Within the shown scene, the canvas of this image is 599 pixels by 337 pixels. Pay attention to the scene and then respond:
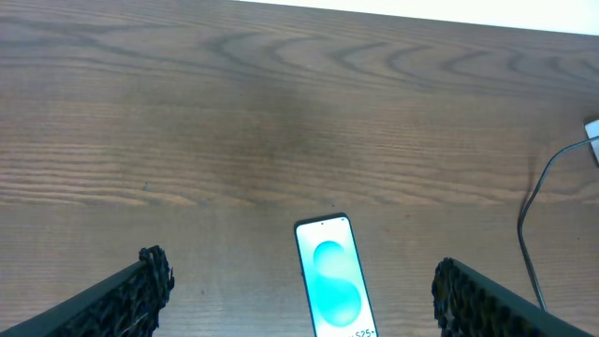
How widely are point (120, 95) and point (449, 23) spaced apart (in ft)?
1.900

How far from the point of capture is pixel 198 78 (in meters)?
0.453

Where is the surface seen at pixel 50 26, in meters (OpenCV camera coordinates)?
(-0.374, -0.210, 0.446)

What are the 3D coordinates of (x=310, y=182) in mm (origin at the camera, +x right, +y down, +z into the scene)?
(11, 19, 425)

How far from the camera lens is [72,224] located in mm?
364

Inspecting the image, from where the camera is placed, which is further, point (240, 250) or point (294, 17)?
point (294, 17)

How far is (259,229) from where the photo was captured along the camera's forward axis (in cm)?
39.4

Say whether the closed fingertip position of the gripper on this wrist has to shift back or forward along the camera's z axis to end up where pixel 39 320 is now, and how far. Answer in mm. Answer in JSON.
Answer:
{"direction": "back", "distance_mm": 36}

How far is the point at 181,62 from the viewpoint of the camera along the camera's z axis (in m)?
0.458

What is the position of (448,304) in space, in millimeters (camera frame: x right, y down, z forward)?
(46, 42, 94)

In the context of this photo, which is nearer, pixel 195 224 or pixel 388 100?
pixel 195 224

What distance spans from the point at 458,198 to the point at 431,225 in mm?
62

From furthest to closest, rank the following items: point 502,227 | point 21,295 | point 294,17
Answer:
1. point 294,17
2. point 502,227
3. point 21,295

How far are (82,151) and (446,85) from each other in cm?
56.2

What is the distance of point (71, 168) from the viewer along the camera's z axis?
1.262ft

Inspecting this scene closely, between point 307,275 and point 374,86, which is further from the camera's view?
point 374,86

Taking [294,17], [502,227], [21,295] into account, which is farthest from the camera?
[294,17]

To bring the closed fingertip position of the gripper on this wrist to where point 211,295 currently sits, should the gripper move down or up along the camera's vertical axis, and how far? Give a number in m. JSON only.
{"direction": "down", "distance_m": 0.117}

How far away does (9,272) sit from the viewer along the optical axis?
1.110 ft

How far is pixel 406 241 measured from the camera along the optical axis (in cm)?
41.7

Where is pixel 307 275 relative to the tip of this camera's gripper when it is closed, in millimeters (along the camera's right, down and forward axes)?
(8, 100, 283)

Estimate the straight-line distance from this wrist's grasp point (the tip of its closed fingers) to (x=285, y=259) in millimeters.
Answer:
303

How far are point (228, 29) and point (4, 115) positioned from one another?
1.073 ft

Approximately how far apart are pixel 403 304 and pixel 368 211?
0.417 feet

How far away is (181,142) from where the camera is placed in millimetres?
416

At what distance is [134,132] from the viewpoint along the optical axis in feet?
1.351

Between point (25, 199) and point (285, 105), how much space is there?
35.1cm
